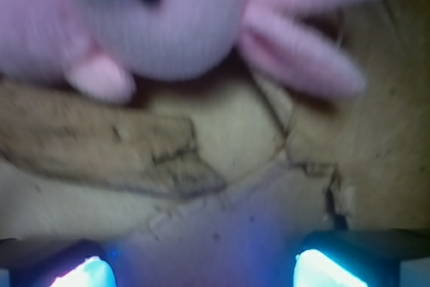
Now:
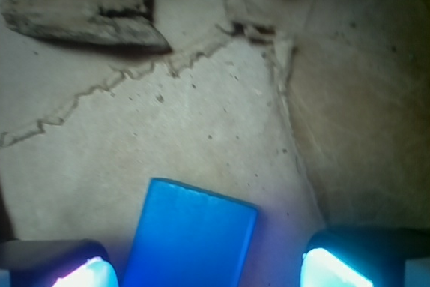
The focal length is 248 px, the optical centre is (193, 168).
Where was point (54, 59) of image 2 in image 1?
[69, 197]
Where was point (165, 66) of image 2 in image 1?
[220, 202]
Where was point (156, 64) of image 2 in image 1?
[209, 200]
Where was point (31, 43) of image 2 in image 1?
[29, 175]
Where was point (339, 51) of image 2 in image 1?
[384, 176]
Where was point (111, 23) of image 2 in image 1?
[166, 172]
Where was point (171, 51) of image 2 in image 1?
[225, 186]
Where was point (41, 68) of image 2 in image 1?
[51, 209]
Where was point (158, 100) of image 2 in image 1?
[213, 238]
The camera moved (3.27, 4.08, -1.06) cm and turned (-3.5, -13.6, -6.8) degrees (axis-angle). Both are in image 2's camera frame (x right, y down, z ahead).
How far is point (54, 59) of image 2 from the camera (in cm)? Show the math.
Match in image 1: (69, 197)
Lens distortion: too large to triangulate
Depth ≈ 8.8 cm
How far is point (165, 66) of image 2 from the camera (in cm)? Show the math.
Match in image 1: (220, 202)
Lens distortion: small
Corrected for the turn = (220, 202) rotated by (3.5, 13.6, 6.8) degrees = (278, 195)
Parallax in y = 195 - 66 = 129 px
Pixels from centre = 195 - 168 = 27 px
Depth = (focal length · move down - pixels from centre · move ahead) / parallax = (248 · 4.08 - 27 · (-1.06)) / 129 = (1011.84 - (-28.62)) / 129 = 1040.46 / 129 = 8.1 cm
